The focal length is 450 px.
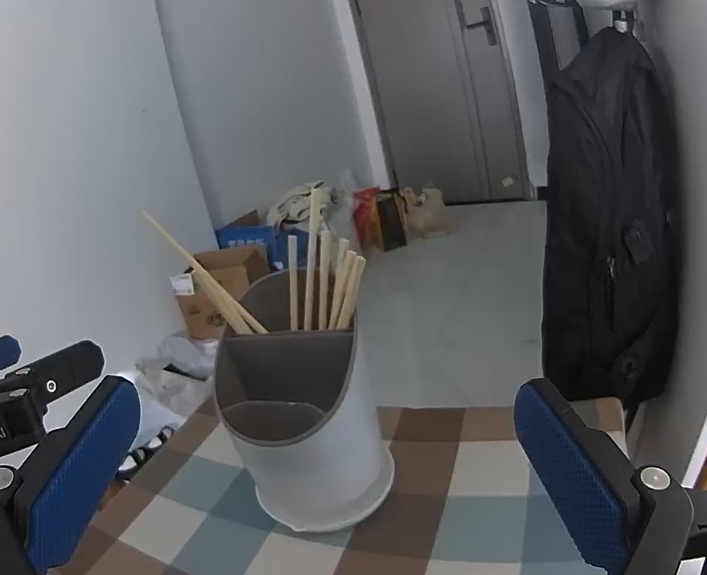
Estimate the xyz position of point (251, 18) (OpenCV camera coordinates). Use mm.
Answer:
(-426, -1137, 1633)

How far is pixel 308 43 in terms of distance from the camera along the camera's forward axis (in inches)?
79.83

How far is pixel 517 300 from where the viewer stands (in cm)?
140.4

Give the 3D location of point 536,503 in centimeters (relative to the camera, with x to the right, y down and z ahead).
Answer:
(13.5, 16.1, 28.6)

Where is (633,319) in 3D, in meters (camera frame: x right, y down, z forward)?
(0.290, 0.039, 0.402)

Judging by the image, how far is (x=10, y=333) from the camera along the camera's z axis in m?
0.859

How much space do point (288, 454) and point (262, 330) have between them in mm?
103

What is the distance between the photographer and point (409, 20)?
2.191 m

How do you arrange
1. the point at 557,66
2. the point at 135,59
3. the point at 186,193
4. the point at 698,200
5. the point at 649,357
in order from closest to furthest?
the point at 698,200 → the point at 649,357 → the point at 557,66 → the point at 135,59 → the point at 186,193

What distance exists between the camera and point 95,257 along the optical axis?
3.565ft

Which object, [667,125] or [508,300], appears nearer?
[667,125]

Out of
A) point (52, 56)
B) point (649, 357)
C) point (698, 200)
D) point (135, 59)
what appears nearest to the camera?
point (698, 200)

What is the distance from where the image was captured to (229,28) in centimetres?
152.9

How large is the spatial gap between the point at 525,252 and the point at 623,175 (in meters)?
1.455

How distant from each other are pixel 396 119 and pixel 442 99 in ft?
1.042

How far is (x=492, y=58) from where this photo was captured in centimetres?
210.0

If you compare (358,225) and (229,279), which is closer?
(229,279)

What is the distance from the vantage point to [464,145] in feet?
7.915

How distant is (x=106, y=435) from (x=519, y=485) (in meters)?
0.311

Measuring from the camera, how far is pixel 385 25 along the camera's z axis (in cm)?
226.4

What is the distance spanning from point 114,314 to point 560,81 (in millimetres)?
1197

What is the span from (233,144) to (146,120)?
437 millimetres
